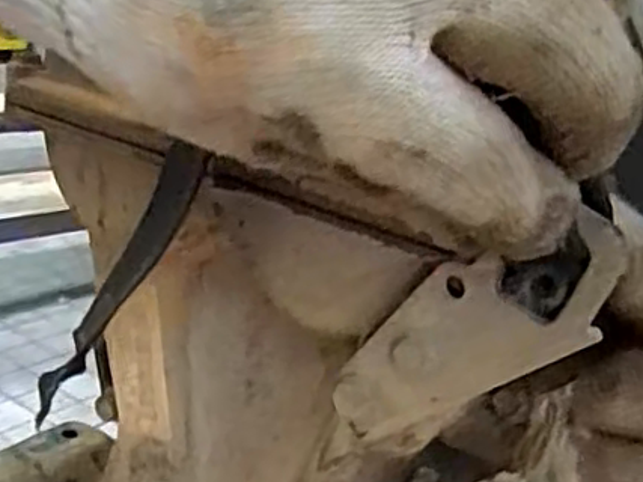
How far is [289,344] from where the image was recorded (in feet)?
1.195

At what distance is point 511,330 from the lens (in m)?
0.252

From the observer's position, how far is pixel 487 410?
331mm

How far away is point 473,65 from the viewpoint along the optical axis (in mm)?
179

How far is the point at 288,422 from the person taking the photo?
373 millimetres

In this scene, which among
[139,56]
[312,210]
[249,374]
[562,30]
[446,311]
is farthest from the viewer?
[249,374]

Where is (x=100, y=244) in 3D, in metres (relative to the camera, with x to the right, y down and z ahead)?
(-0.087, 0.001, 0.356)

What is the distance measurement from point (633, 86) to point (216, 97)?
8.6 centimetres

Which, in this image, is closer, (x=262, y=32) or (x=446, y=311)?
(x=262, y=32)

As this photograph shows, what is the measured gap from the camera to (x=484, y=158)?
0.595 ft

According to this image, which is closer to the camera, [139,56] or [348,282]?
[139,56]

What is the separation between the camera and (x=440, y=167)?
0.181 m

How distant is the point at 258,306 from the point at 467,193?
19.3 cm

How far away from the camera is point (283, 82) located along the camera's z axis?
0.178 metres

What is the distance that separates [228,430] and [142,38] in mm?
233

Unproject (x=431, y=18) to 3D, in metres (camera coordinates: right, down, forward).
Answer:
(0.021, -0.042, 0.174)

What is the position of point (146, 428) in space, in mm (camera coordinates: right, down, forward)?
(-77, 83, 401)

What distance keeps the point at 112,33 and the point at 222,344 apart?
20.1 cm

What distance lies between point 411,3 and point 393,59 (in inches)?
0.43

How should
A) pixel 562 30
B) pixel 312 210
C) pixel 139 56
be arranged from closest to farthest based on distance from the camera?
pixel 562 30 < pixel 139 56 < pixel 312 210

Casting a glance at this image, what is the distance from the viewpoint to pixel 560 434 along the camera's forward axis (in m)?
0.599

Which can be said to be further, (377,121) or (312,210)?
(312,210)
